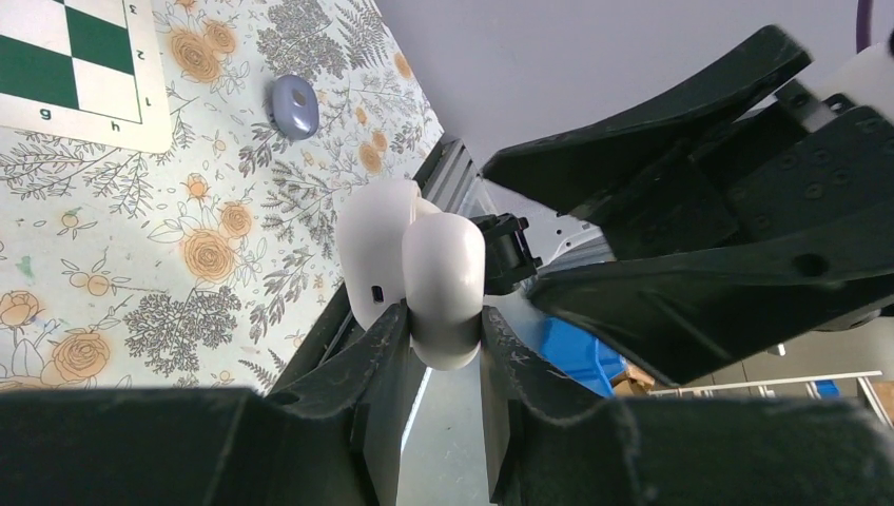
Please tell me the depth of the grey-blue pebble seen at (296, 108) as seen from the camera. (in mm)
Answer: 428 mm
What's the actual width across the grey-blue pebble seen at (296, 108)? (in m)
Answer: 0.044 m
